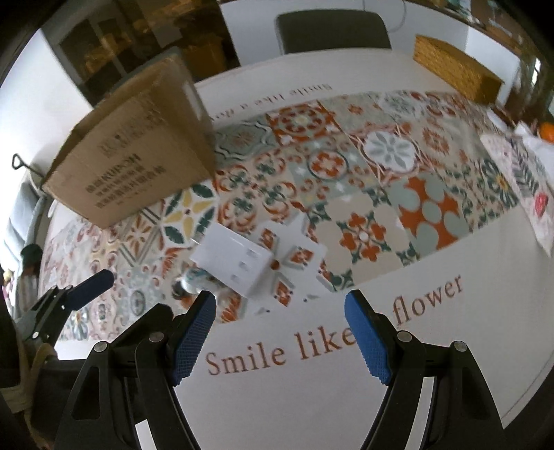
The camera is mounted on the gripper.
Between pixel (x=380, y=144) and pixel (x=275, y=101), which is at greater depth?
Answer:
Pixel (x=275, y=101).
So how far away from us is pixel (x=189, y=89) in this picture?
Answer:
0.214 meters.
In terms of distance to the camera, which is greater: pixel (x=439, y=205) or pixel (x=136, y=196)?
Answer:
Pixel (x=136, y=196).
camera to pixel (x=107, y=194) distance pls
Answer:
0.212 meters.
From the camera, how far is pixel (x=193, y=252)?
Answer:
0.202 meters.
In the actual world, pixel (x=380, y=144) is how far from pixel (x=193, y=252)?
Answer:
0.261 meters.
